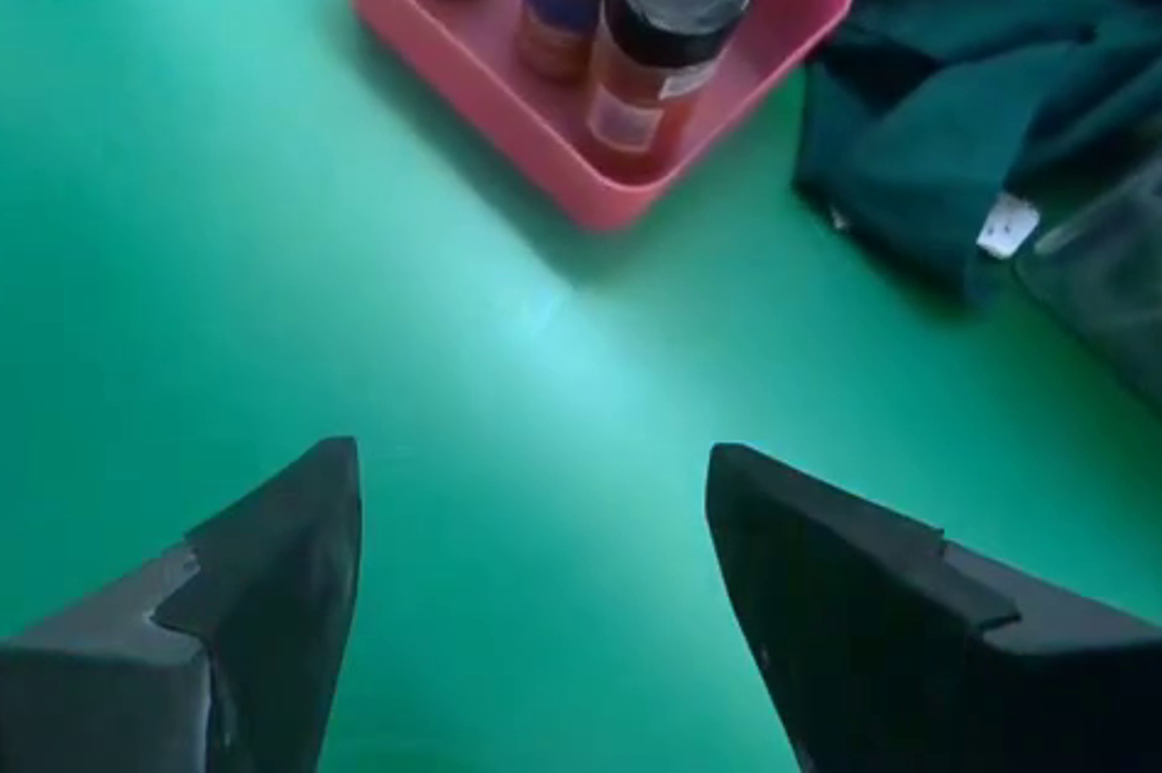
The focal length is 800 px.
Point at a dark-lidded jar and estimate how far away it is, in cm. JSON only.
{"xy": [676, 3], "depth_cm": 24.3}
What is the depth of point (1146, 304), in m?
0.284
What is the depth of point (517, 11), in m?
0.364
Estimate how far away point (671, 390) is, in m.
0.326
